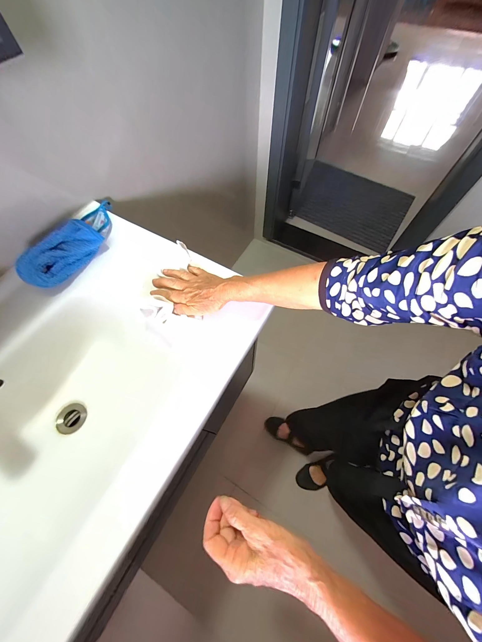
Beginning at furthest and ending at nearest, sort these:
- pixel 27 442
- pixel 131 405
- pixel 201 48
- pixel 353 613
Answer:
pixel 201 48 > pixel 131 405 > pixel 27 442 > pixel 353 613

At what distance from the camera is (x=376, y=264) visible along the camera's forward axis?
0.931ft

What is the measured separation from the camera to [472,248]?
0.648 ft

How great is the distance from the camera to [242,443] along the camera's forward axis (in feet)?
3.524

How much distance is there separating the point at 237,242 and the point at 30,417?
4.749 feet

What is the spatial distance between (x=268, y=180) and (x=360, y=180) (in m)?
0.784

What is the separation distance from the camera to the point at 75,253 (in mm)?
485

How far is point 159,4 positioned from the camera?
2.448 feet

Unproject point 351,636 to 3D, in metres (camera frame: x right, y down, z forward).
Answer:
(0.097, 0.277, 0.217)

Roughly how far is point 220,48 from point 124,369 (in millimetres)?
1069

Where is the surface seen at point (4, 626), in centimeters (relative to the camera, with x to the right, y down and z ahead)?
(-31.3, 40.5, 32.8)

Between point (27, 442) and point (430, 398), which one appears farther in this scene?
point (27, 442)

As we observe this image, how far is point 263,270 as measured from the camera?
155.1 centimetres

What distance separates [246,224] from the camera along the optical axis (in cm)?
158.3

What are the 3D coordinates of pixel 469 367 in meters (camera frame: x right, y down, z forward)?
(0.204, 0.041, 0.222)

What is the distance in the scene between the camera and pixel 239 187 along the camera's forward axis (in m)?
1.370

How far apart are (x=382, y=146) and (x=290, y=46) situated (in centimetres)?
139.7

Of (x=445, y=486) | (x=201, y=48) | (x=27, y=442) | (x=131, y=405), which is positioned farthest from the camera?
(x=201, y=48)

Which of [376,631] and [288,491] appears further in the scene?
[288,491]

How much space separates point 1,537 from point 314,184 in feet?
6.053

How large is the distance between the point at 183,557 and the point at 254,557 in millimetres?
958

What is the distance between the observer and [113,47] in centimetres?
85.0

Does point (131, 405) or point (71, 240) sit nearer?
point (71, 240)
